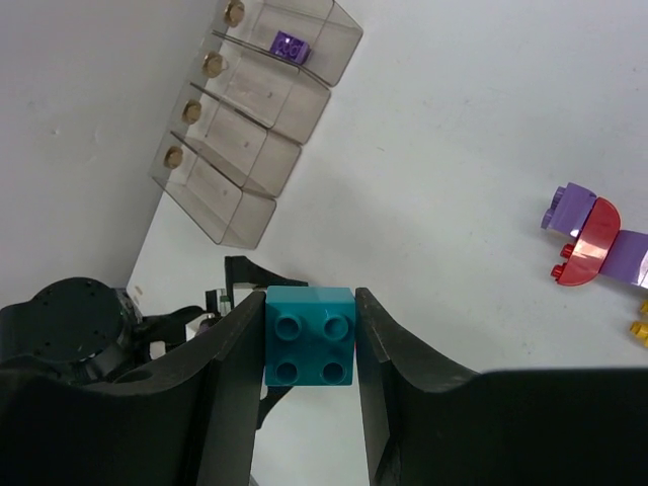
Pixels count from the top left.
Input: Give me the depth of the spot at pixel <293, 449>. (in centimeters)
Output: 46.0 centimeters.
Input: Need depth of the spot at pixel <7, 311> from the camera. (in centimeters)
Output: 24.1 centimeters.
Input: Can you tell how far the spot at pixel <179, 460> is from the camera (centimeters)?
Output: 6.3 centimeters.
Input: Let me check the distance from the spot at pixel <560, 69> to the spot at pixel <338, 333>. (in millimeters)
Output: 333 millimeters.
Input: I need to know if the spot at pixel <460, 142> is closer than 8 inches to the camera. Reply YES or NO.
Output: NO.
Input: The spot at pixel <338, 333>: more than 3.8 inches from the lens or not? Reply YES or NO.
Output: YES.
